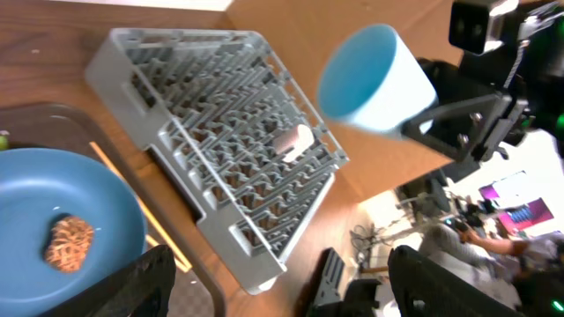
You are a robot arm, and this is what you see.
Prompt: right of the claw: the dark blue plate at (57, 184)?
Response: No.

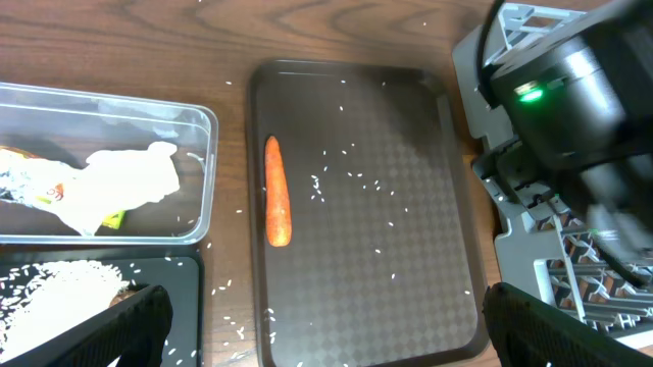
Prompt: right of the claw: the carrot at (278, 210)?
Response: No.

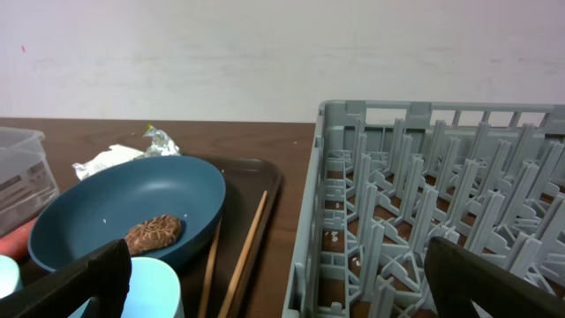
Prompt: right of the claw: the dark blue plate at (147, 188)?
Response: No.

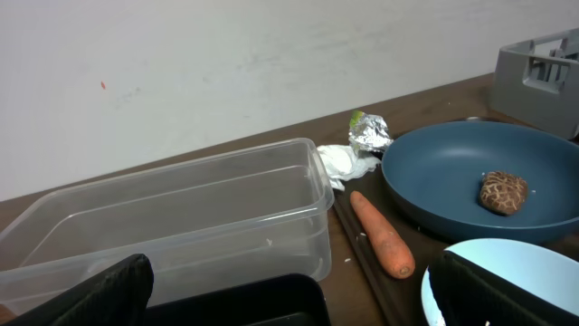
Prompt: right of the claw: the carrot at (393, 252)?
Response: Yes.

